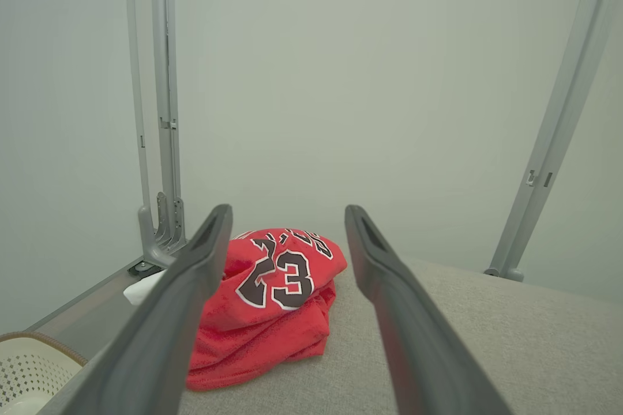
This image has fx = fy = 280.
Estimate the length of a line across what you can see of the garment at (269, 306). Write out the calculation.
Physical span ≈ 16.3 cm
Edge pixels: (251, 378), (289, 229)
Apparent span = √((289 - 251)² + (378 - 229)²) = 154 px
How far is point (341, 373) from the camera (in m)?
0.275
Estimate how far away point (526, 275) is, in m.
0.706
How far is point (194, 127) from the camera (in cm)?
89.9
